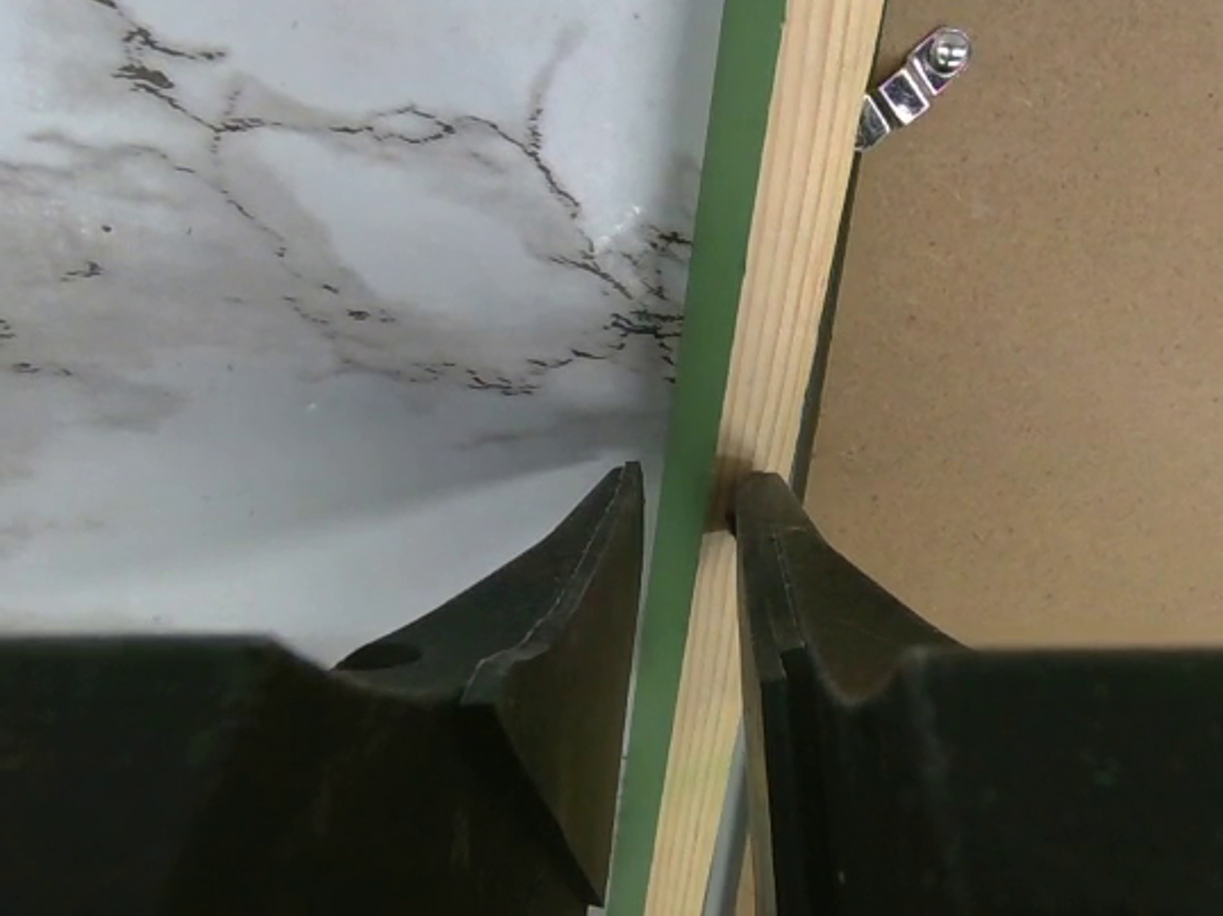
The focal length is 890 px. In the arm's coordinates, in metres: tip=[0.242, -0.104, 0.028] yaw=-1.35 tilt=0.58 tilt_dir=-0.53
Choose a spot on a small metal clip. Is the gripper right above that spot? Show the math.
Small metal clip: pixel (901, 98)
Where the gripper would land: (672, 462)
Gap right in the image ≈ 0.048 m
Gap up in the image ≈ 0.058 m
Image right, in the arm's axes = (cos(yaw), sin(yaw)) = (cos(-1.35), sin(-1.35)) = (0.219, -0.976)
Image up, in the arm's axes = (-sin(yaw), cos(yaw)) = (0.976, 0.219)
Move = gap right · image right + gap up · image up = 0.048 · (0.219, -0.976) + 0.058 · (0.976, 0.219) = (0.067, -0.034) m
New position = tip + move = (0.242, -0.104) + (0.067, -0.034) = (0.309, -0.138) m
Distance to move = √(0.067² + (-0.034)²) = 0.075 m
Lined up (within 0.02 m)? 0.075 ≥ 0.02, so no
